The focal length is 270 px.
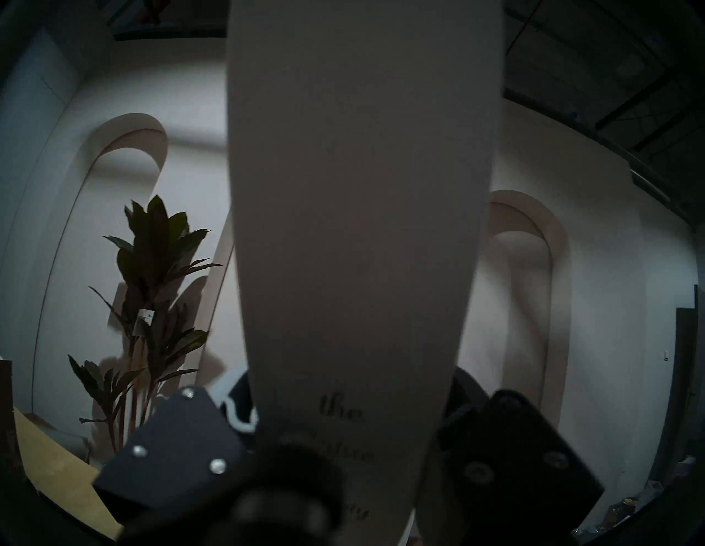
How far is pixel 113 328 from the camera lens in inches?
48.31

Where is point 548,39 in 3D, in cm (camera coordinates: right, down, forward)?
(247.2, -289.4, 244.8)

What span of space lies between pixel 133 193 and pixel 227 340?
1.155 meters

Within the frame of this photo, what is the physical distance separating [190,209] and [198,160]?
0.313 m

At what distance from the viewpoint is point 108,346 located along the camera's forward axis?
120.6 cm

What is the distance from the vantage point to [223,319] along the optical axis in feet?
4.855

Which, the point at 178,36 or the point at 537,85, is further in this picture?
the point at 537,85

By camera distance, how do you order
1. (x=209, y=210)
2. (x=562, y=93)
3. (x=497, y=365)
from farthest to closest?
(x=562, y=93), (x=497, y=365), (x=209, y=210)

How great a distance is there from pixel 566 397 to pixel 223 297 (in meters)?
2.069

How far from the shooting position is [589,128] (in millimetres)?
1784

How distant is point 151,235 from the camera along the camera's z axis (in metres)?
1.046

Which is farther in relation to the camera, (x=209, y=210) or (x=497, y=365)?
(x=497, y=365)

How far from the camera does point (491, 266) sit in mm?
1677

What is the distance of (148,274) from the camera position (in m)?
1.085

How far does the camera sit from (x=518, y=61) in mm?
2857

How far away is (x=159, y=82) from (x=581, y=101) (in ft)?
16.153

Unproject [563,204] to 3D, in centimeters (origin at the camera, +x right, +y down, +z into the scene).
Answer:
(143.2, -46.3, 160.8)

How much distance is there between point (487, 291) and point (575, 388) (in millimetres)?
787

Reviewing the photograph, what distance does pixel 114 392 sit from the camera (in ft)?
3.157

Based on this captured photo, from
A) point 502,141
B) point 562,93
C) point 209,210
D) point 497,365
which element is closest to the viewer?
point 209,210

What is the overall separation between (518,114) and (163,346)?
2.666 m

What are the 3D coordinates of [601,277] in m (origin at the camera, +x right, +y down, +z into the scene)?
(1.673, 0.025, 1.523)
